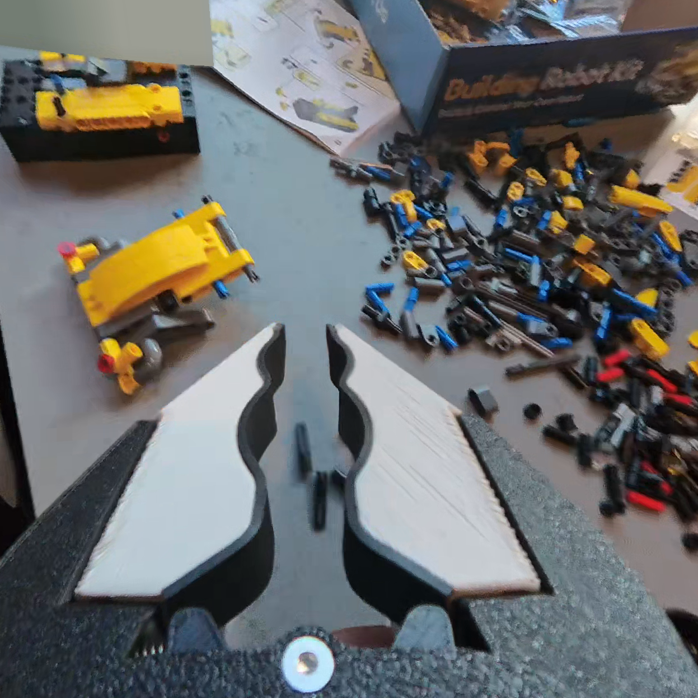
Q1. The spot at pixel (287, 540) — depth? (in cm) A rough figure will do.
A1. 18 centimeters

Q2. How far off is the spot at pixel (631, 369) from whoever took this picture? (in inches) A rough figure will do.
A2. 10 inches

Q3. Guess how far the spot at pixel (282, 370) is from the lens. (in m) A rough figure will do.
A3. 0.13 meters

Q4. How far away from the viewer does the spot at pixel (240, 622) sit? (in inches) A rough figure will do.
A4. 7 inches

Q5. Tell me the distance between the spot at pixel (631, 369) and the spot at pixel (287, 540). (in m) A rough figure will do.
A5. 0.20 meters

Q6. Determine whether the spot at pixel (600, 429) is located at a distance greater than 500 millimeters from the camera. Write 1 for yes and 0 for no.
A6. 0

